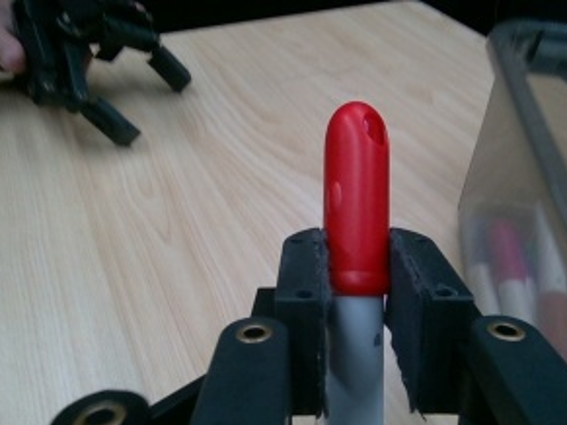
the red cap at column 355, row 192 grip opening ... 16 millimeters
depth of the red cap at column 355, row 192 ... 102 millimeters
